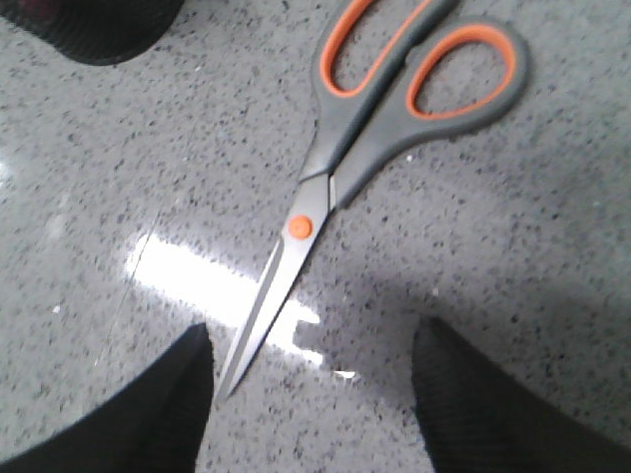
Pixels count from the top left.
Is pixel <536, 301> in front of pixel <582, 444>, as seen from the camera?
no

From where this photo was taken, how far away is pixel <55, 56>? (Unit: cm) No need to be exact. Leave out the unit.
24

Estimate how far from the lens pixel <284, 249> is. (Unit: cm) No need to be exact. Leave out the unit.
20

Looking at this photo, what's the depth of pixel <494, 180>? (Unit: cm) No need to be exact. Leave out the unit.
19

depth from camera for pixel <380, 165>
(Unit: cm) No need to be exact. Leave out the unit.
19

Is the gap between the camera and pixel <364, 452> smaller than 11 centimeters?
no

